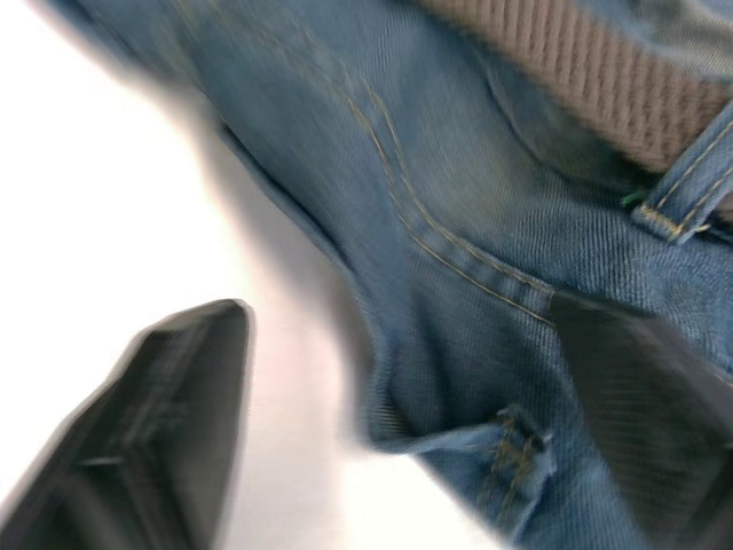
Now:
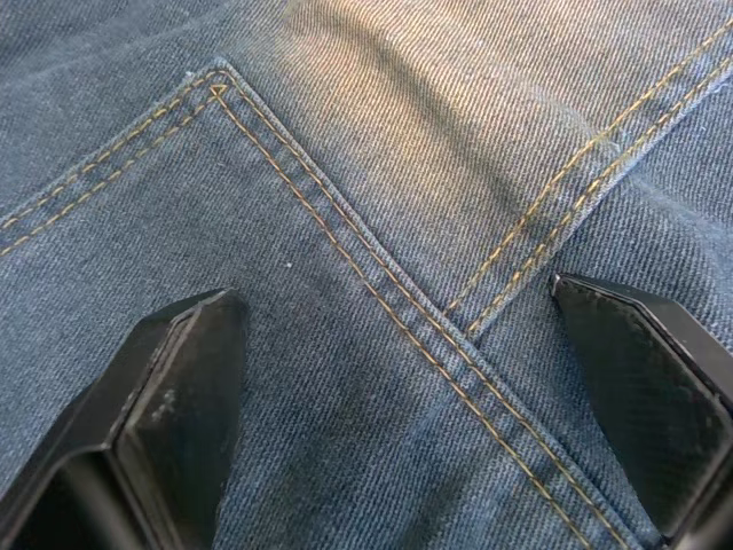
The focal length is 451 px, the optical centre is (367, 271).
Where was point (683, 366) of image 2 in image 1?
on the gripper
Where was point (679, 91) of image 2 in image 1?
out of view
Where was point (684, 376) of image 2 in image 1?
on the gripper
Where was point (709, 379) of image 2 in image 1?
on the gripper
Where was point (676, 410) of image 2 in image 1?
on the gripper
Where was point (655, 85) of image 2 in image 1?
out of view
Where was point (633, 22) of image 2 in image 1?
out of view
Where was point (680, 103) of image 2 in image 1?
out of view
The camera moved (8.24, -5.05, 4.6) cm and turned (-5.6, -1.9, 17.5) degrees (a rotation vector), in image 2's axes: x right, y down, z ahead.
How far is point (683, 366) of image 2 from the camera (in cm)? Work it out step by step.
In image 1: it moves with the camera, so can't triangulate
Estimated depth ≈ 6.3 cm
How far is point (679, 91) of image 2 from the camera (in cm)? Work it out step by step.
In image 1: out of view, so can't triangulate
Estimated depth ≈ 10.8 cm
